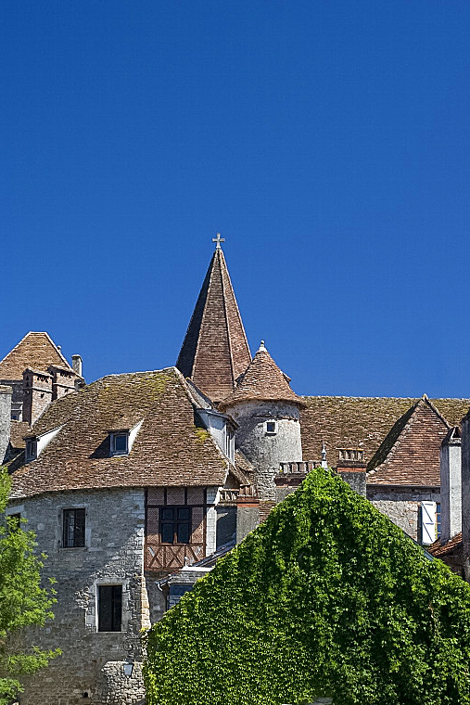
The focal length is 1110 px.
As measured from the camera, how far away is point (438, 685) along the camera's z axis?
14.5 metres

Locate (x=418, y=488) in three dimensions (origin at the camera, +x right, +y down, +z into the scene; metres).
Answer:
(5.64, 4.17, 34.12)

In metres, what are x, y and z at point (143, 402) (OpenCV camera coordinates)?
(-2.77, 1.50, 33.48)

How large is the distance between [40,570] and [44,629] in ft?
5.37

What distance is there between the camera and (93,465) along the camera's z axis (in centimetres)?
3155

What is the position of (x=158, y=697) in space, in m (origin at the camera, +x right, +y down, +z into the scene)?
(-1.07, 4.80, 15.37)

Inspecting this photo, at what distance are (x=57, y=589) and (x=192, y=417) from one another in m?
6.22

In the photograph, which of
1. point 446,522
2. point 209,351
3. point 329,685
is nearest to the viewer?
point 329,685

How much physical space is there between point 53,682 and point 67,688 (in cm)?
49

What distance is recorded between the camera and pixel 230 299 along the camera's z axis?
46568mm

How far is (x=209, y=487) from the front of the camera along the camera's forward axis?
3016 centimetres

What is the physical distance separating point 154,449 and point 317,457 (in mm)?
8615

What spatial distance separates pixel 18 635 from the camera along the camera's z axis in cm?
3104

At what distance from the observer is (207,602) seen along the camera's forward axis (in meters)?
15.5

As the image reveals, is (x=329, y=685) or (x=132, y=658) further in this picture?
(x=132, y=658)

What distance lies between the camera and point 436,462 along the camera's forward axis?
3465 centimetres

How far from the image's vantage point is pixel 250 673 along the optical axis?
49.7 ft

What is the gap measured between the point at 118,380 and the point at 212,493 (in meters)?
6.51

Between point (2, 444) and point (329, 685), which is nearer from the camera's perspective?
point (329, 685)

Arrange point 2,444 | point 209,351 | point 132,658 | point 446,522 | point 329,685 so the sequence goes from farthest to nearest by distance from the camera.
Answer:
1. point 209,351
2. point 2,444
3. point 132,658
4. point 446,522
5. point 329,685

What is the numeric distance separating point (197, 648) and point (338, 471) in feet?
23.1

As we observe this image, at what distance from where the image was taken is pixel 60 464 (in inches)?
1269
